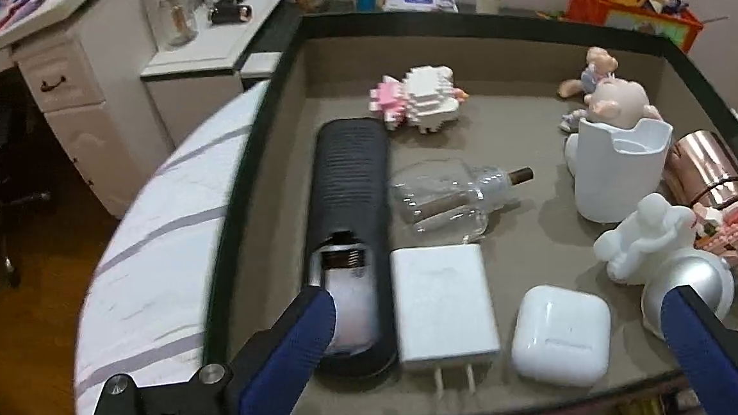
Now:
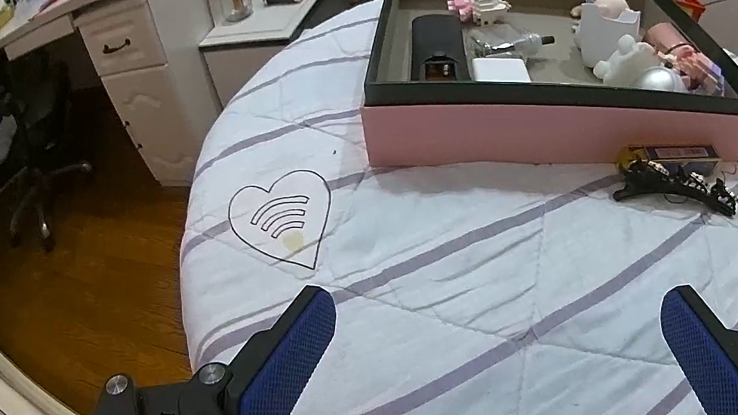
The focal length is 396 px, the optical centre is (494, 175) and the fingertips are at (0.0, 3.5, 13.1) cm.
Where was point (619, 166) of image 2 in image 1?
out of view
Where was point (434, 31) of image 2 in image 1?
[344, 164]
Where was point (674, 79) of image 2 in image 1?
[721, 275]
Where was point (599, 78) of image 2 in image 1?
[603, 258]
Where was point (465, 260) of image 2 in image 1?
out of view
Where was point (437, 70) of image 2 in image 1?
[340, 262]
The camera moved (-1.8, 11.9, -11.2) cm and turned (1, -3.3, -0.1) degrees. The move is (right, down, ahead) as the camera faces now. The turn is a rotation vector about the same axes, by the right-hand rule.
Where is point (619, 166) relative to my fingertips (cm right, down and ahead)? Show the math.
In image 1: out of view, so can't triangulate
Estimated depth ≈ 25.2 cm
Right of the camera ≈ 8.2 cm
Down from the camera ≈ -0.6 cm
From the fingertips = (right, down, depth) − fingertips = (8.2, -0.6, 25.2) − (0.0, 3.5, 13.1) = (8.2, -4.1, 12.1) cm
Between the fingers? no
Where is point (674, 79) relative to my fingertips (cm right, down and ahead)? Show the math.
In image 1: (721, 275)
Lens distortion: too large to triangulate
Estimated depth ≈ 25.4 cm
Right of the camera ≈ 12.8 cm
Down from the camera ≈ -6.8 cm
From the fingertips = (right, down, depth) − fingertips = (12.8, -6.8, 25.4) − (0.0, 3.5, 13.1) = (12.8, -10.3, 12.3) cm
Between the fingers? no
